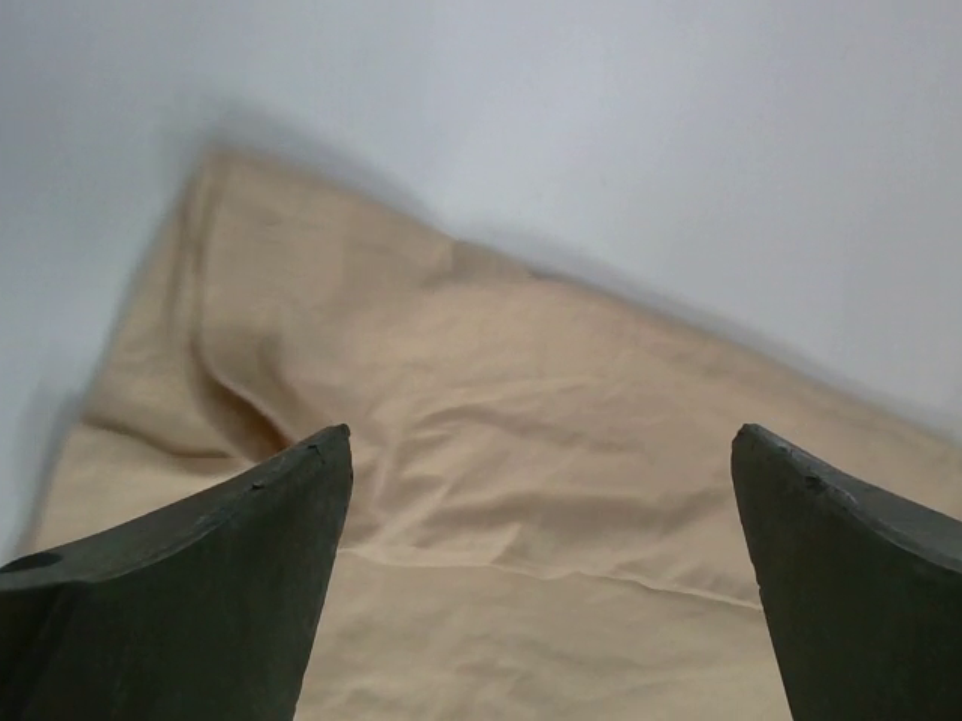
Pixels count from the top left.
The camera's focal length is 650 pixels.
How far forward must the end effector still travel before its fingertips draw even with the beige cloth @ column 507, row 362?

10.0 cm more.

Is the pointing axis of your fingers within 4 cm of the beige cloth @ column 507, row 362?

no

